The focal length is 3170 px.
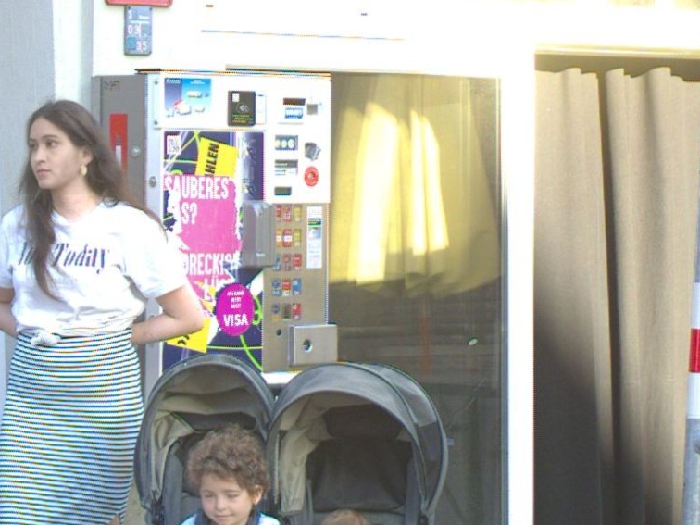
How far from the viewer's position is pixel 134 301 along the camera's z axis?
836 cm

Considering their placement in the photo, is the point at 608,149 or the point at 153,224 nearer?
the point at 153,224

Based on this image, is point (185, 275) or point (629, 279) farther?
point (629, 279)

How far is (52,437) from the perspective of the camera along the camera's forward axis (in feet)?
27.4

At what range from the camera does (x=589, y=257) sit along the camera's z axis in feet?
35.0

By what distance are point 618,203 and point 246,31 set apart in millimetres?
1997

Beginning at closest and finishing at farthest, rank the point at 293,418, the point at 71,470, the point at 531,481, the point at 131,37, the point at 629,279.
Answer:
the point at 293,418, the point at 71,470, the point at 131,37, the point at 531,481, the point at 629,279

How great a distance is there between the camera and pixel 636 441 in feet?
36.0

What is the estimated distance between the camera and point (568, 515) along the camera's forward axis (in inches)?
418

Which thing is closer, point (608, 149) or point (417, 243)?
point (608, 149)

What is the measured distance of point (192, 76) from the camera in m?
9.10

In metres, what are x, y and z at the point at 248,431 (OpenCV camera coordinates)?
(-0.26, 0.43, 8.03)

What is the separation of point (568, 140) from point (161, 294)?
2.67 meters

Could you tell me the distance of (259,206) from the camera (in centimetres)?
889

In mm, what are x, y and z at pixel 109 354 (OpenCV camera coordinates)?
(-634, 241, 8370)

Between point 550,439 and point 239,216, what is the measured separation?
1894 millimetres

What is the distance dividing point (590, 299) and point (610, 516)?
0.72 meters

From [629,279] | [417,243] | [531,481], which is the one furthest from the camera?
[417,243]

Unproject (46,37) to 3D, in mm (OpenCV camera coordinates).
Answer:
(-864, -638, 9017)

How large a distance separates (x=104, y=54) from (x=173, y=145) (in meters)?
0.41

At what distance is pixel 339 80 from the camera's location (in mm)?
9642

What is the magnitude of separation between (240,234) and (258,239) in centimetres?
9

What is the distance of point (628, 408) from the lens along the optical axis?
35.9 ft
